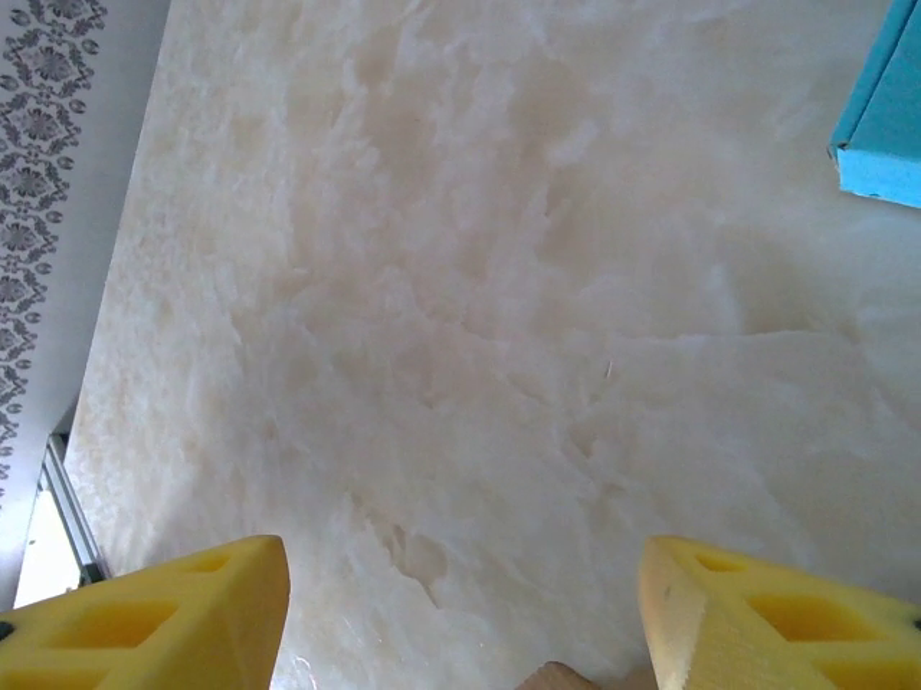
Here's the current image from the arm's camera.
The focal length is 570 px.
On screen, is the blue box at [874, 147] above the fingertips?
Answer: Yes.
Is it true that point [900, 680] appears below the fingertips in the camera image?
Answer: Yes.
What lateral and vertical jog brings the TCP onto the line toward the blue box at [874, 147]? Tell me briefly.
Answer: It needs 10.5 cm right and 5.7 cm up.
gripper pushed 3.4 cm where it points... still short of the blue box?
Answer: Yes.
